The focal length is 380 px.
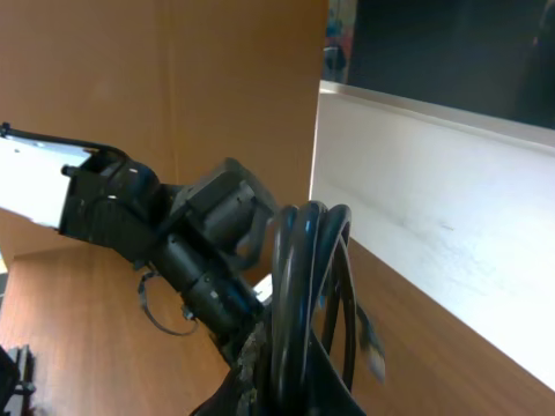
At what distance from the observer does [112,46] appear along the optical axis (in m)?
0.785

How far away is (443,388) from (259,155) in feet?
2.331

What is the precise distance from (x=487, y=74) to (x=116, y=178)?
703 millimetres

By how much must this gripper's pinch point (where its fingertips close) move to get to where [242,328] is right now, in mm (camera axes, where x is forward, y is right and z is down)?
(234, -33, 71)

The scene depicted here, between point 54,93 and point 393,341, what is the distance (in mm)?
829

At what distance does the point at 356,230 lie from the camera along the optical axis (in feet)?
3.342

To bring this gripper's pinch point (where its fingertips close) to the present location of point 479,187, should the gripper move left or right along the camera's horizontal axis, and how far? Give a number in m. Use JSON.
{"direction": "right", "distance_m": 0.363}

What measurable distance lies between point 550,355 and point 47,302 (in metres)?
0.905

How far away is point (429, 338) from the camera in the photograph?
0.697 metres

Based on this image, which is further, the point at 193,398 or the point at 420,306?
the point at 420,306

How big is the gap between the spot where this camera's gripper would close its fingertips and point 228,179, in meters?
0.238

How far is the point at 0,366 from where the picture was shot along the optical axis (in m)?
0.418

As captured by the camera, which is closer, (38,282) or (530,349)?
(530,349)

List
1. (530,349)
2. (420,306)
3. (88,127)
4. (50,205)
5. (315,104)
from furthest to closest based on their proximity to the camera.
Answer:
1. (315,104)
2. (88,127)
3. (420,306)
4. (530,349)
5. (50,205)

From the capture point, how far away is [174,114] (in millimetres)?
898

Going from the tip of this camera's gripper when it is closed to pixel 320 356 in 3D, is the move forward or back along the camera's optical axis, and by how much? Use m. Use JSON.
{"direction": "back", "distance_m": 0.022}

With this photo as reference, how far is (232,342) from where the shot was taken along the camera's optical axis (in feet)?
1.052

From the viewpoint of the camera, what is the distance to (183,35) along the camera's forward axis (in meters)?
0.834

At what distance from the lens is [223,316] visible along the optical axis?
336 millimetres

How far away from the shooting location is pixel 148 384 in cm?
58.3

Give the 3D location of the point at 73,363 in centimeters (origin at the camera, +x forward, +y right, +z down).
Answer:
(61.1, -32.8, 25.0)

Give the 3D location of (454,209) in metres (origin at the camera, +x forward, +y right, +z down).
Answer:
(0.718, 0.346, 0.003)

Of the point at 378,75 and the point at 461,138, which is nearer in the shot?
the point at 461,138

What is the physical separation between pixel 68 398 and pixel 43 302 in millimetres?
259

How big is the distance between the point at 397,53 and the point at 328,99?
0.219m

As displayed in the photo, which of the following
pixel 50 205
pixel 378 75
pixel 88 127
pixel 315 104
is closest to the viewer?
pixel 50 205

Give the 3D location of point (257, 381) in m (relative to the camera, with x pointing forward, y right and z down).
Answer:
(0.064, -0.003, 0.030)
